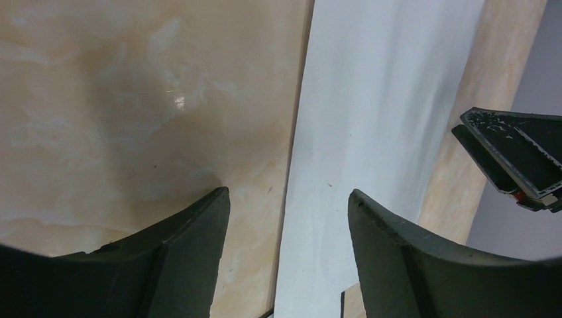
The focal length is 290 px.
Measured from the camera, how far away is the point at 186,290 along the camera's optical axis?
0.09m

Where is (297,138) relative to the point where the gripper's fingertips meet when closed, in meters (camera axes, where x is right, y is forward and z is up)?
(0.007, 0.024, 0.032)

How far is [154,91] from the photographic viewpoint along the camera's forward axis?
115 mm

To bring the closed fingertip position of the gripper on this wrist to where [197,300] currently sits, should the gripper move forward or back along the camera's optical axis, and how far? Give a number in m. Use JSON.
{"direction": "back", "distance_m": 0.050}

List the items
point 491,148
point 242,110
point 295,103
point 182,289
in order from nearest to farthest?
point 182,289 < point 242,110 < point 295,103 < point 491,148

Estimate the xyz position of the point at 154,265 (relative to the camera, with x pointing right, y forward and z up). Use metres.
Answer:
(-0.032, 0.068, -0.026)

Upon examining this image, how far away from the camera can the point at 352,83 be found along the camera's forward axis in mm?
191

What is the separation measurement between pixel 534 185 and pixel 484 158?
109mm

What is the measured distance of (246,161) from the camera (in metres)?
0.15

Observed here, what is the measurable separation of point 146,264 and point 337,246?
198mm

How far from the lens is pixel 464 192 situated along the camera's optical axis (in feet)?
1.41

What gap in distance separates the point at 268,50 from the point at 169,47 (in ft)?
0.16

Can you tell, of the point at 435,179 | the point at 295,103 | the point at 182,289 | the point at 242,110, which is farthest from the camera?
the point at 435,179

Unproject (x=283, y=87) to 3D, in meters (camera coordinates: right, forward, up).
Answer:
(-0.001, 0.155, 0.039)

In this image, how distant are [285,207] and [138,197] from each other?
9.0cm

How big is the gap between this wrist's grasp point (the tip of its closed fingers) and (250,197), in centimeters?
2.5

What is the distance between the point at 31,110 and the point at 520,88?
2.155 feet

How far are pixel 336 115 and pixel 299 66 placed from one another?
0.153ft

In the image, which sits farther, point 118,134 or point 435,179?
point 435,179

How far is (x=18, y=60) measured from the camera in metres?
0.09

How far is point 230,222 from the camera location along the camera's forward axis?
0.16 metres

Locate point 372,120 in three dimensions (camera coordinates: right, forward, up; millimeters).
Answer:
(65, 217, 29)

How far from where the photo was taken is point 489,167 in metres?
0.30

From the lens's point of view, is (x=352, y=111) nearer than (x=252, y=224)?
No

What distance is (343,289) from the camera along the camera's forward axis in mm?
273

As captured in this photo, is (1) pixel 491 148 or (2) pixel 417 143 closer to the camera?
(1) pixel 491 148

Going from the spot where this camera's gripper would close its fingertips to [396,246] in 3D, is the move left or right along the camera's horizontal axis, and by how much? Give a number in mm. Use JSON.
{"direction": "right", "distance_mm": 31}
